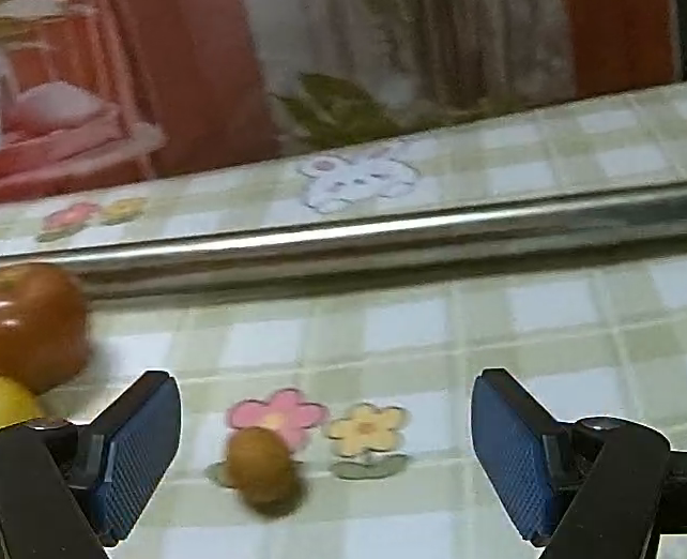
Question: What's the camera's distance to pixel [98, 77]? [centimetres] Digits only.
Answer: 72.0

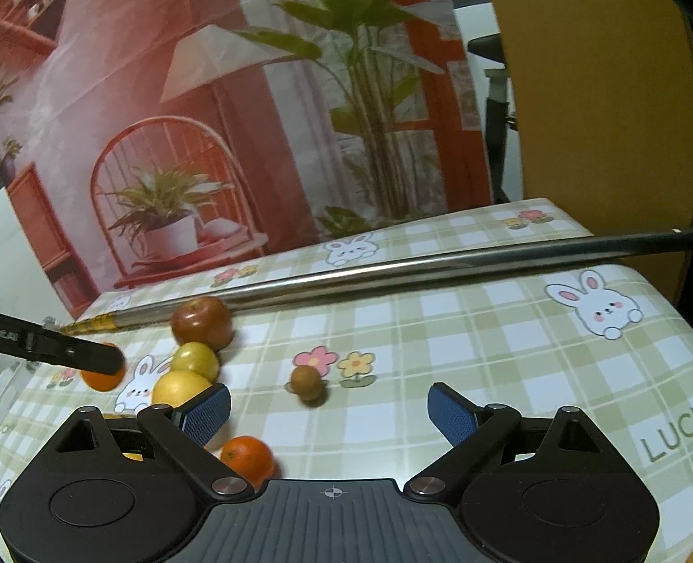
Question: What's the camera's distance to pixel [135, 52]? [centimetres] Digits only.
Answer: 48.4

